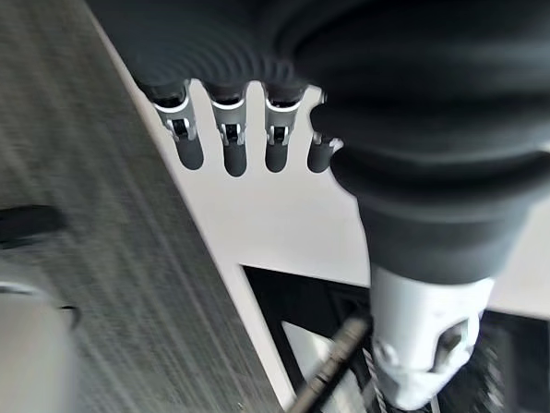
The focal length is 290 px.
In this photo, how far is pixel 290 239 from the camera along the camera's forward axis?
49.6 cm

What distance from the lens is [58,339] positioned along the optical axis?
0.649 ft

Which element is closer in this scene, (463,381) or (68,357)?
(68,357)

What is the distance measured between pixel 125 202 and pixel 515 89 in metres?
0.679

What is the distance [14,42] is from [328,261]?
66.4 cm

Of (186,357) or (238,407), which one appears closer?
(186,357)

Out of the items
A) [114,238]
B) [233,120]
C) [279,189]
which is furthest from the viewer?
[114,238]

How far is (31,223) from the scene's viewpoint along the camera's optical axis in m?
0.506

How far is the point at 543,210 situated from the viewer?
236 millimetres

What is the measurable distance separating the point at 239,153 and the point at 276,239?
0.374m

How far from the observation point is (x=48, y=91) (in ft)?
1.787

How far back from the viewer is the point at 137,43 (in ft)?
0.216

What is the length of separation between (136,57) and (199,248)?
0.689 m

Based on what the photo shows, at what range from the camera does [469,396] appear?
0.370 metres

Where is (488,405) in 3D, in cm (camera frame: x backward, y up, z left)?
(-35.2, -25.9, -27.9)

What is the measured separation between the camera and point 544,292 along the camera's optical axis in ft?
0.847

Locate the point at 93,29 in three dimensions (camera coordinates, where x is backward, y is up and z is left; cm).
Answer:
(-59.9, 35.6, 36.5)

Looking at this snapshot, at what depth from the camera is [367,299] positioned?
0.423 m

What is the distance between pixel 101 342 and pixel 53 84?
0.512 m

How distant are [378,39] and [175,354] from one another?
2.559 feet

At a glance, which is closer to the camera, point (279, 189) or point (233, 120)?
point (233, 120)

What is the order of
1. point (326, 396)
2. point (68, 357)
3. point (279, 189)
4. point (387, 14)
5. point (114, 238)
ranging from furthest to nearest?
point (114, 238), point (279, 189), point (326, 396), point (68, 357), point (387, 14)

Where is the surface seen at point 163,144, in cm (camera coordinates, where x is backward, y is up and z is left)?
(-66.9, 14.1, 25.6)
